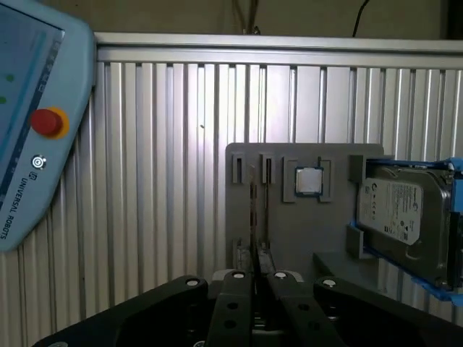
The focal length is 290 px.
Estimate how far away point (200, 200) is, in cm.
37.8
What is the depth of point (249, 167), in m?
0.364
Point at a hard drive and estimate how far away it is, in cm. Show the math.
Position in the image: (409, 207)
Endpoints: (409, 162), (409, 272)
Apparent span = 272 - 162 = 110 px
True span ≈ 10.6 cm
Distance from the camera = focal length × true span / apparent span = 290 × 10.6 / 110 = 27.9 cm
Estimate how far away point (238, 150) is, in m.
0.366
